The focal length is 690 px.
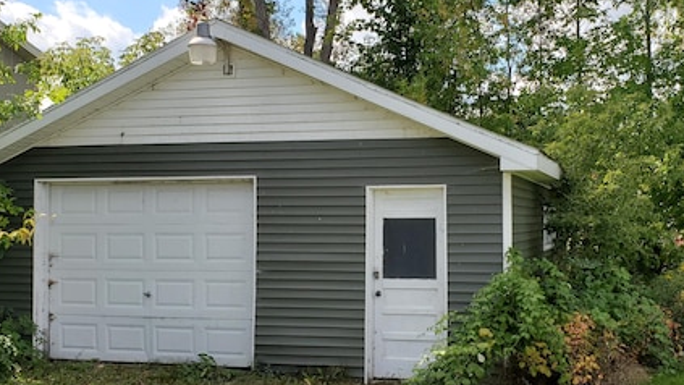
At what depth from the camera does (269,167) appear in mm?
7592

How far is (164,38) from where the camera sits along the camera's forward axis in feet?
58.3

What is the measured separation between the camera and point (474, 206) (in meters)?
6.87

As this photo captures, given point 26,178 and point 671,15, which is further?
point 671,15

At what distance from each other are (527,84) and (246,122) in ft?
32.5

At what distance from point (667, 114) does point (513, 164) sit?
7023 mm

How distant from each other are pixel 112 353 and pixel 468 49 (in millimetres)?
10416

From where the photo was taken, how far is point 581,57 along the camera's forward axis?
1507cm

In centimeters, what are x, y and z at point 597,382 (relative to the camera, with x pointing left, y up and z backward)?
(-226, -168, -586)

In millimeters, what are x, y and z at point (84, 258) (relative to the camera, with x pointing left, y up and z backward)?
(2962, -764, -8236)

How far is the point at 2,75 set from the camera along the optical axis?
887 cm

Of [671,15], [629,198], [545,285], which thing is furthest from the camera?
[671,15]

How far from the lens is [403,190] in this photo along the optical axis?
721cm

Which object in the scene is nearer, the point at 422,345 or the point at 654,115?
the point at 422,345

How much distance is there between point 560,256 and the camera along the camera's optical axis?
8.17 m

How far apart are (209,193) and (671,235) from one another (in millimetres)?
6721

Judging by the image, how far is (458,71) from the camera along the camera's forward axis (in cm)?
1529

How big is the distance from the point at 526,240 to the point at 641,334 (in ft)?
5.20

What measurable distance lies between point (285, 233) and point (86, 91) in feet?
8.72

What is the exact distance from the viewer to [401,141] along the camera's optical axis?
714cm

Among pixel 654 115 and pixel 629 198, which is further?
pixel 654 115

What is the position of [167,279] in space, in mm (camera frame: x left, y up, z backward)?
(1968, -986, -7978)

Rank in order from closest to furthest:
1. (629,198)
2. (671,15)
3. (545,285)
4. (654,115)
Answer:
(545,285) < (629,198) < (654,115) < (671,15)
